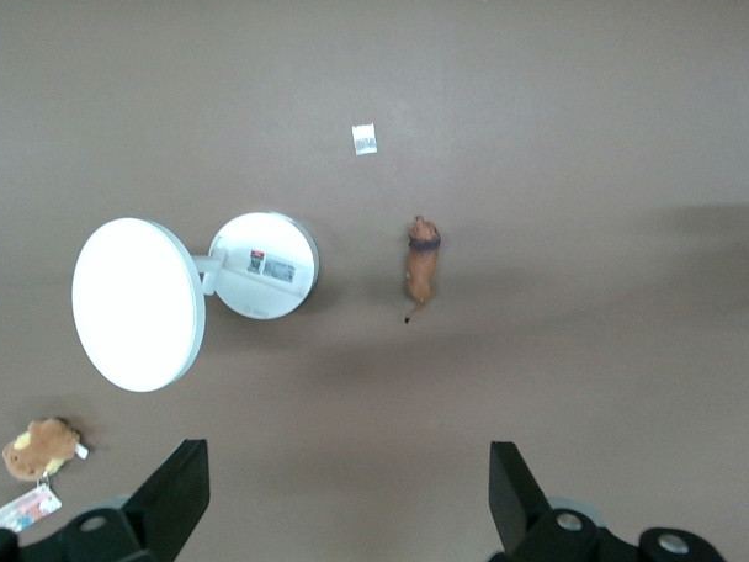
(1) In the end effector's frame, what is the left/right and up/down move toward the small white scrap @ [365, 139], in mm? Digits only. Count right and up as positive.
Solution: (-8, 175)
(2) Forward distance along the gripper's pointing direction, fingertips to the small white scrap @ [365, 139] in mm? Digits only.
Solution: 382
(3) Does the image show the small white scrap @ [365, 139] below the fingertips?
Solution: no
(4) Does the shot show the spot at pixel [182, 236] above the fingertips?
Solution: yes
